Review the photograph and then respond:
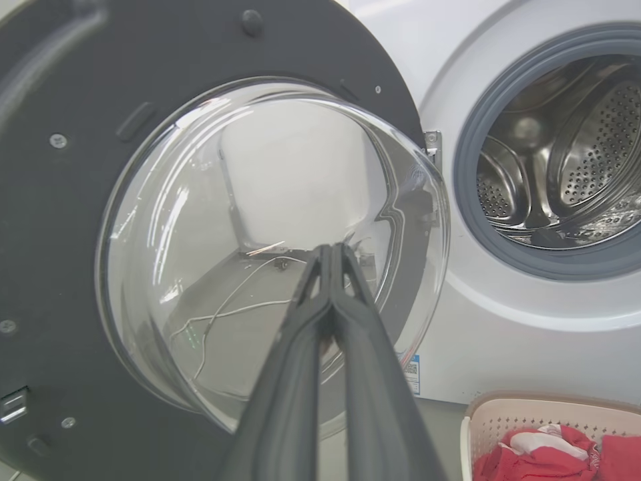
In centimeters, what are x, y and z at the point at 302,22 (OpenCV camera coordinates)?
(-1.5, -17.4, 25.6)

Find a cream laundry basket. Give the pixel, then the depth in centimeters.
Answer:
[489, 413], 50.7 centimeters

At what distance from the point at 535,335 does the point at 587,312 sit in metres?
0.086

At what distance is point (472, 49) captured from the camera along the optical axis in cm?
38.9

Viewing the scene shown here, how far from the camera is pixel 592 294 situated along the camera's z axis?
461 millimetres

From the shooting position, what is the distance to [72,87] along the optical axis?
18.6 centimetres

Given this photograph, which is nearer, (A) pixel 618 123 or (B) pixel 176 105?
(B) pixel 176 105

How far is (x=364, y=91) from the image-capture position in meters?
0.316

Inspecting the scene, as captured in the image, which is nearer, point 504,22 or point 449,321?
point 504,22

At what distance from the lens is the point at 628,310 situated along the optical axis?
45.1cm

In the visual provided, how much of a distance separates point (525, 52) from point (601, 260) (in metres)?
0.317

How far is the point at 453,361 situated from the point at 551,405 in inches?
6.39

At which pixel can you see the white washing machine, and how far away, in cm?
(591, 355), 48.6 cm

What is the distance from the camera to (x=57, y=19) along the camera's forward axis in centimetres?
17.4

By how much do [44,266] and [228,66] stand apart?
0.171 meters

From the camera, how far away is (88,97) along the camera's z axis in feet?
0.629

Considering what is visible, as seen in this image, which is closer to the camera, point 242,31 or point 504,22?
point 242,31

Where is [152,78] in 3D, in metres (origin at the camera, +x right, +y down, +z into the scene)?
(-0.105, -0.101, 0.207)

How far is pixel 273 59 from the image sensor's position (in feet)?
0.818
